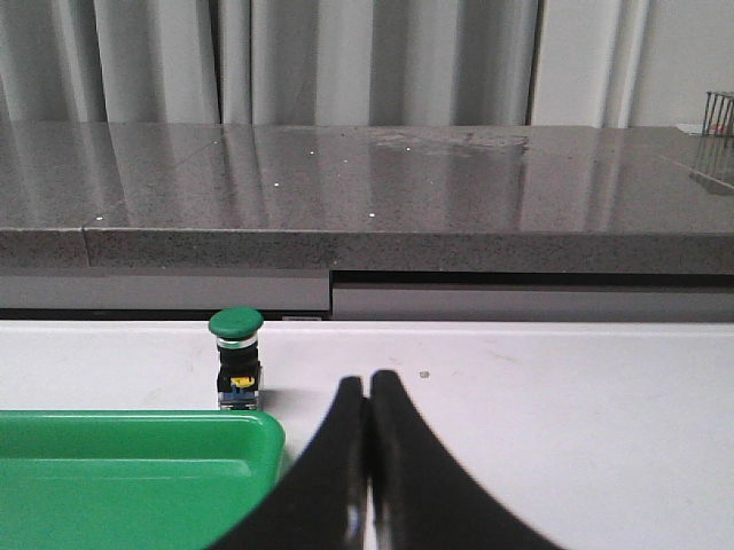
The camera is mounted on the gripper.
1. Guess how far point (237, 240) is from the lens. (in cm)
52.2 cm.
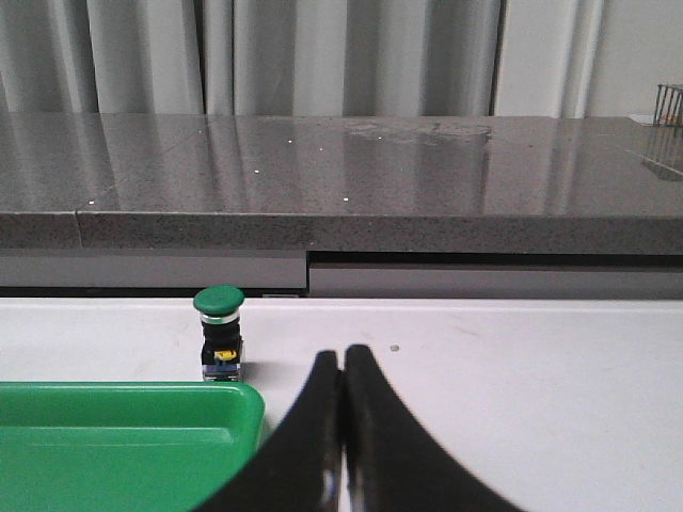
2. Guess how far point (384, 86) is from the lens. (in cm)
111.3 cm.
